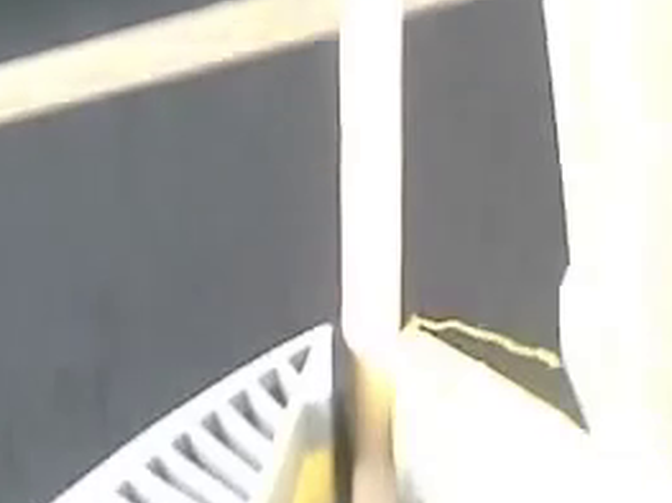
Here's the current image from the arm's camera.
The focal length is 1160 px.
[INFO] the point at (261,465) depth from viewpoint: 10 cm
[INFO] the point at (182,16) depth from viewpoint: 40 cm
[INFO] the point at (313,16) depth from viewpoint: 38 cm
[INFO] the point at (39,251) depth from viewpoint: 35 cm
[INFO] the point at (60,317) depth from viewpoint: 33 cm
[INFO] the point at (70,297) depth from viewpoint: 34 cm
